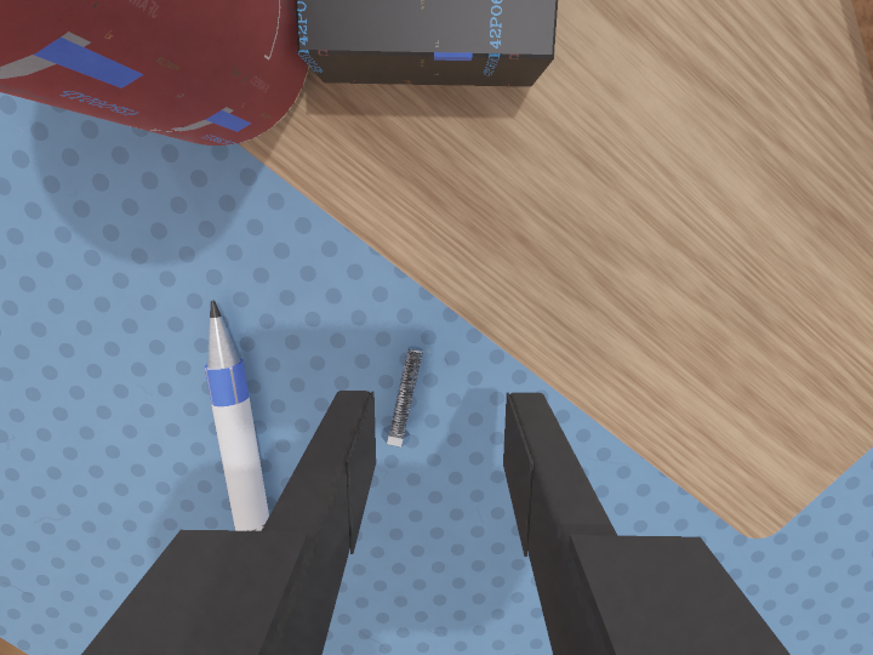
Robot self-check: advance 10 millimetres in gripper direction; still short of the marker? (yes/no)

yes

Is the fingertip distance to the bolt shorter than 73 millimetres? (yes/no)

yes

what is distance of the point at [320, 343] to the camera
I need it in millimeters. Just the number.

177

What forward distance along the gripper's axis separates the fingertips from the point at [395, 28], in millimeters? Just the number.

12

